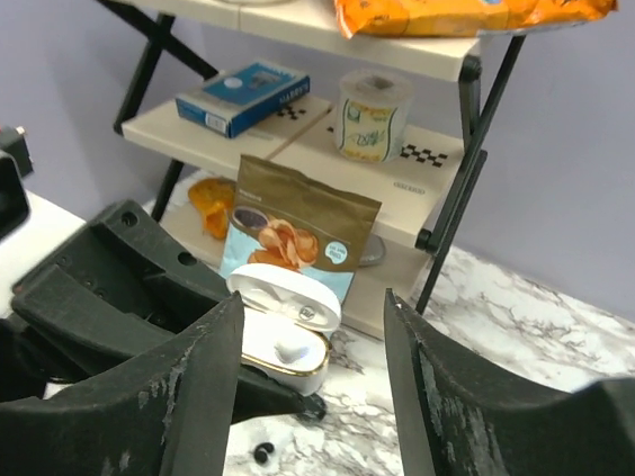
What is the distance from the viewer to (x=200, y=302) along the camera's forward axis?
21.2cm

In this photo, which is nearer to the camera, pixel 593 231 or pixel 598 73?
pixel 598 73

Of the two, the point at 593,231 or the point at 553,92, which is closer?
the point at 553,92

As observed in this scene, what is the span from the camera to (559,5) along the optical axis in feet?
1.392

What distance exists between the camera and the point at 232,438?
559 millimetres

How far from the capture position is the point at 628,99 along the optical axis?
21.58 inches

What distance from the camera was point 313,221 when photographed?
0.544m

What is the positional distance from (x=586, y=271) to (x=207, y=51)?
2.662 ft

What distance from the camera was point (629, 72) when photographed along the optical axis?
533mm

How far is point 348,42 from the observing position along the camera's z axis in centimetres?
40.4

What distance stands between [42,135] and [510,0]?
26.75 inches

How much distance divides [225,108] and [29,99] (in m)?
0.292

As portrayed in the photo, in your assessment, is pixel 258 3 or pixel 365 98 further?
pixel 365 98

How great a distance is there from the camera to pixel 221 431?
118 mm

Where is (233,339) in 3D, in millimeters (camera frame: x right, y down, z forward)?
(-25, 31, 134)

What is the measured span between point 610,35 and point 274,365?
0.589 m

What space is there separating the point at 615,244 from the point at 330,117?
483 mm

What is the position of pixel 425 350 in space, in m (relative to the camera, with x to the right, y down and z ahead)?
(0.023, 0.025, 0.095)

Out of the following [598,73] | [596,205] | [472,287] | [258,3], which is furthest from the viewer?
[472,287]

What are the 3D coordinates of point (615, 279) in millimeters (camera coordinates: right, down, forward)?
(478, 67, 688)

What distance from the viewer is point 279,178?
553 mm

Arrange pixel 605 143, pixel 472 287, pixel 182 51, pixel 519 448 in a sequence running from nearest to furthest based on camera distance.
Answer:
1. pixel 519 448
2. pixel 605 143
3. pixel 182 51
4. pixel 472 287

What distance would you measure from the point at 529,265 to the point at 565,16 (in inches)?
17.94
